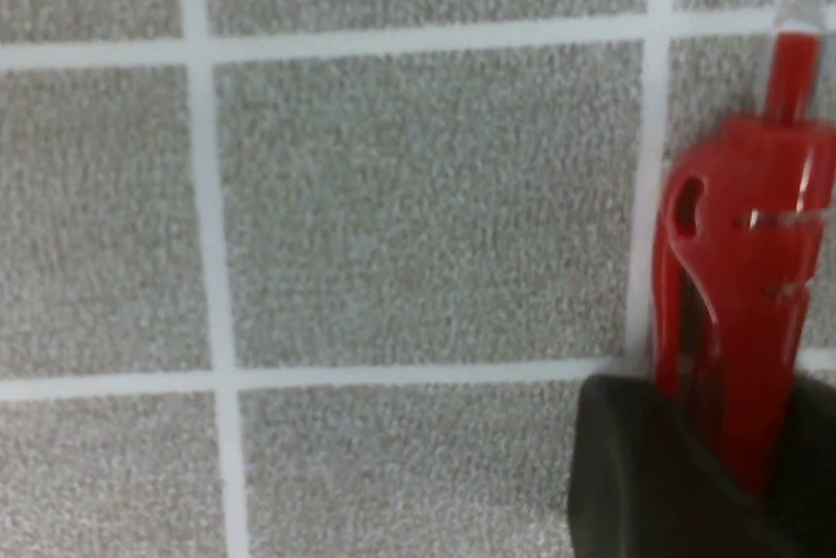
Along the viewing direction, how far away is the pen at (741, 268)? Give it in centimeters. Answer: In this image, the depth of the pen at (741, 268) is roughly 10.2 centimetres.
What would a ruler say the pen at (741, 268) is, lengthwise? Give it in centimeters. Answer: The physical length of the pen at (741, 268) comes to roughly 4.2 centimetres.
